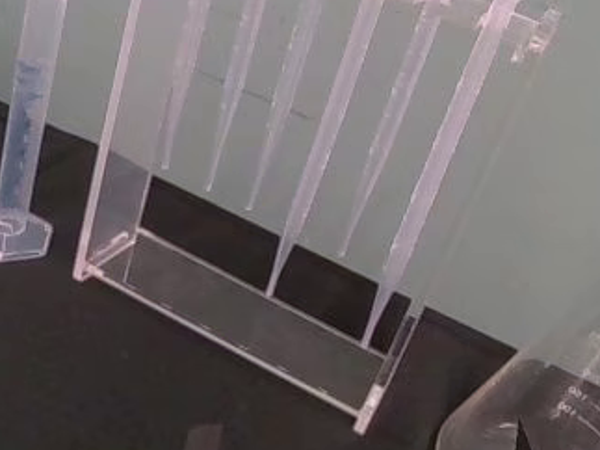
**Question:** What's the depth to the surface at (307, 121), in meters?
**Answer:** Somewhere near 0.638 meters.

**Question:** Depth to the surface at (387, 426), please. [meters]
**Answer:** Estimated at 0.330 meters.

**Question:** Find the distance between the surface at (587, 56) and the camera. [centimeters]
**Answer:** Estimated at 57.3 centimeters.

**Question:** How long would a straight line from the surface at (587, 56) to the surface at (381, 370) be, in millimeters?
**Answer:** Around 377 millimeters, point to point.

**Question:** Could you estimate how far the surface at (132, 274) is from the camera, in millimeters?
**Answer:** About 362 millimeters.

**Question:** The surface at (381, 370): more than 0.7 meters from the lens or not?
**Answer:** No.

